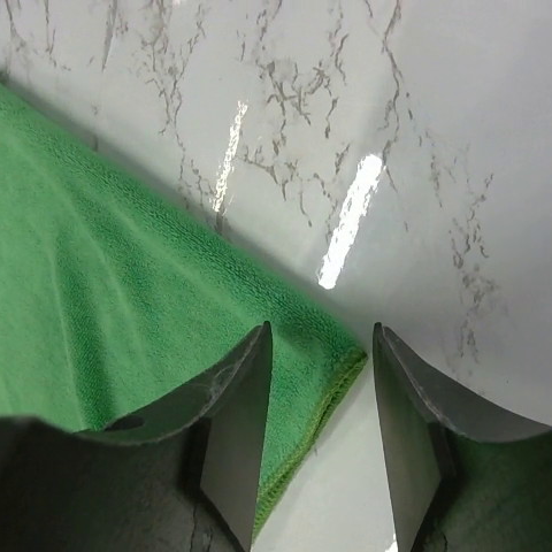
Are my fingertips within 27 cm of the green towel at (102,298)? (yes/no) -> Yes
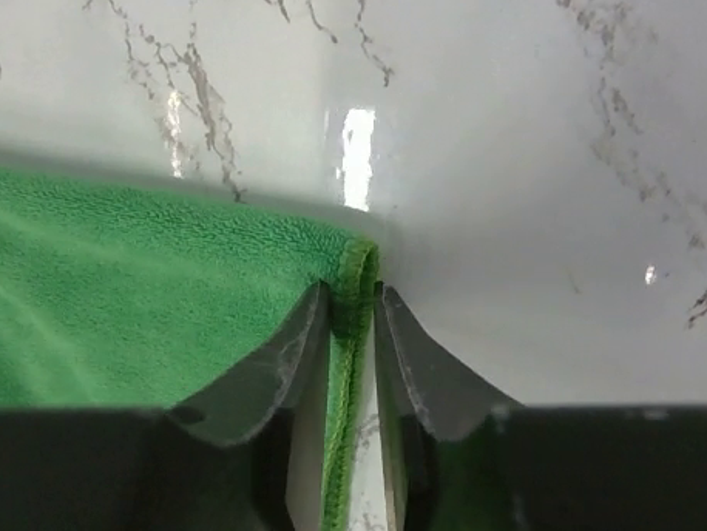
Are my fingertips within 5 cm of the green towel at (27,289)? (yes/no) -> No
